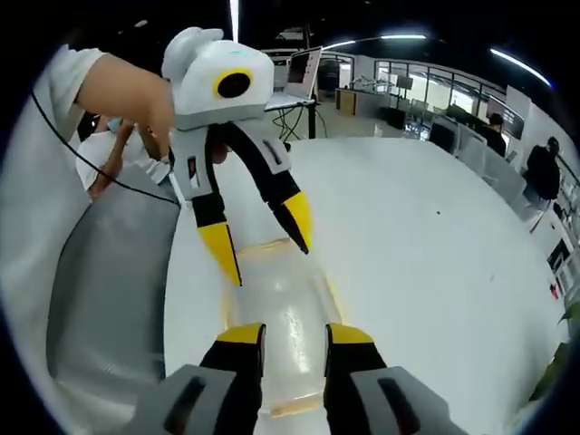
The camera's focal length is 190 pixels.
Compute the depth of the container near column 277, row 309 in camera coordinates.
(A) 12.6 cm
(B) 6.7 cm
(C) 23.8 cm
(C) 23.8 cm

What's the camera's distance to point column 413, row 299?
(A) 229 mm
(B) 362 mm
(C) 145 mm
(A) 229 mm

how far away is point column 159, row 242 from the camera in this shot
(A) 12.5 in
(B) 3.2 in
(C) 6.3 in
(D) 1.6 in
(A) 12.5 in

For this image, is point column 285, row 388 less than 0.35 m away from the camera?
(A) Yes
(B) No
(A) Yes

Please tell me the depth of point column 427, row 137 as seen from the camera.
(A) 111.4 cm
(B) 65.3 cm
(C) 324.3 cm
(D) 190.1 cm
(C) 324.3 cm

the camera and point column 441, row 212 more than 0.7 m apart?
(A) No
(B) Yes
(A) No

